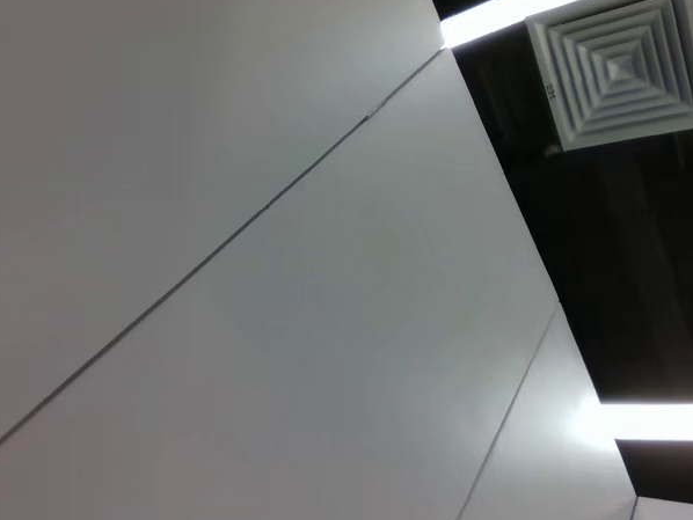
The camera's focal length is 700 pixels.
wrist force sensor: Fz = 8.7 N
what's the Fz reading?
8.7 N
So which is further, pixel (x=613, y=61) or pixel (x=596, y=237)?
The farther one is pixel (x=596, y=237).
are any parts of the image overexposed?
Yes, the lights are blown out
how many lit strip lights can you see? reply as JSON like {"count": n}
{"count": 2}
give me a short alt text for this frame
Upward view of pale wall panels and a dark ceiling
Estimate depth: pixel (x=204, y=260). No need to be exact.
54cm or so.
